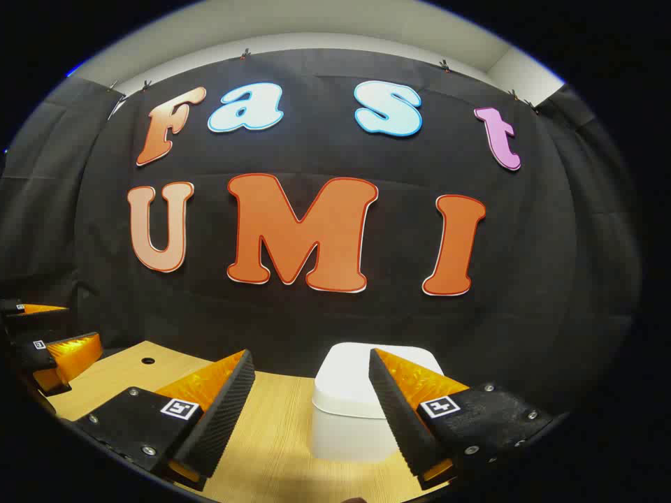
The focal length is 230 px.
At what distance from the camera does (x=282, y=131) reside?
477mm

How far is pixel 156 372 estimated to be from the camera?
43.8 centimetres

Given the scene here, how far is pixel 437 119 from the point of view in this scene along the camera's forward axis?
485 millimetres

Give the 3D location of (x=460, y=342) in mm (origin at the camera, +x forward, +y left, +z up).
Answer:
(597, -419, -328)

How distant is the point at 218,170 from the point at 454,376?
106.4 centimetres

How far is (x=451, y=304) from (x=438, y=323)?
72mm

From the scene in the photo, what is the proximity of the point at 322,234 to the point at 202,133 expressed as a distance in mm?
469

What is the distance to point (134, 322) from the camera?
561 millimetres

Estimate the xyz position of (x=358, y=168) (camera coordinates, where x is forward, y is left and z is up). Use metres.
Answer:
(0.498, -0.060, 0.223)

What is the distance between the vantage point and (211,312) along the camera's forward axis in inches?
21.67

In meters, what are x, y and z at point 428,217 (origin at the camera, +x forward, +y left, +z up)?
(0.524, -0.233, 0.096)

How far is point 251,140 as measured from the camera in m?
0.475

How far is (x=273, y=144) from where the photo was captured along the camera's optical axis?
480 millimetres

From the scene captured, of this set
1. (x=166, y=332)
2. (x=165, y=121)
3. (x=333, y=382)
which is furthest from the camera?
(x=166, y=332)

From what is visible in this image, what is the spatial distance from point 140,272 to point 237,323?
0.388 metres

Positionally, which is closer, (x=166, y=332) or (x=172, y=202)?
(x=172, y=202)

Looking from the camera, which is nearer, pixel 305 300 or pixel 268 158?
pixel 268 158

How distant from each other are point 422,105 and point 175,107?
0.758m

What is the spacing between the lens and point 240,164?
0.481 metres

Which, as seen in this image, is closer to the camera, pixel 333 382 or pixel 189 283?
pixel 333 382

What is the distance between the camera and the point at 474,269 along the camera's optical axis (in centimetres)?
55.5

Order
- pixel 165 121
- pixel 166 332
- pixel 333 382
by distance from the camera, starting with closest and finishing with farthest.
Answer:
pixel 333 382
pixel 165 121
pixel 166 332

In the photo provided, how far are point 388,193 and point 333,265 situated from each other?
0.232m
